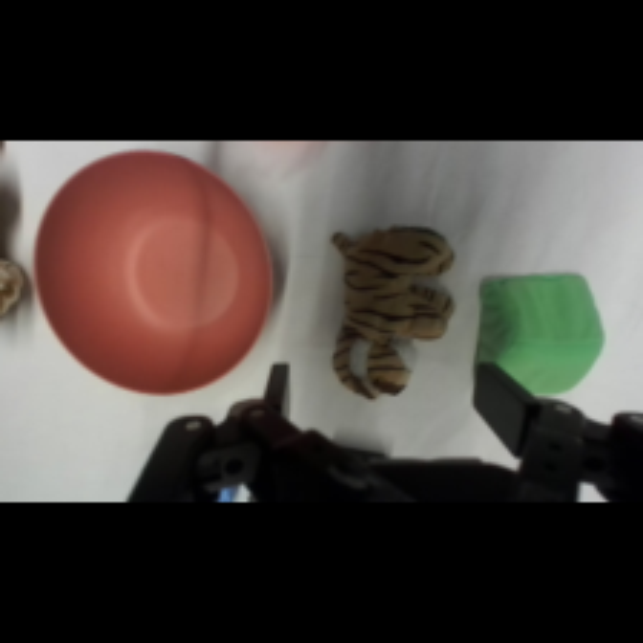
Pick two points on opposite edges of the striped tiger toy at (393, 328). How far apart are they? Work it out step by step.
Physical size ≈ 12.7 cm
Edge pixels: (391, 228), (395, 394)
Size in pixels = √((395 − 391)² + (394 − 228)²) = 166 px
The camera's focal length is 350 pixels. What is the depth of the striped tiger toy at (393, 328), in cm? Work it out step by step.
Depth = focal length × physical size / size in pixels = 350 × 12.7 / 166 = 26.8 cm
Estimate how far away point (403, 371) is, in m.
0.266
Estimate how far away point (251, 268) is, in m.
0.291
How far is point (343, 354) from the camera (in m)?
0.275
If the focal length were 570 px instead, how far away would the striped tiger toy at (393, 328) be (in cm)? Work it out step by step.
Depth = focal length × physical size / size in pixels = 570 × 12.7 / 166 = 43.6 cm
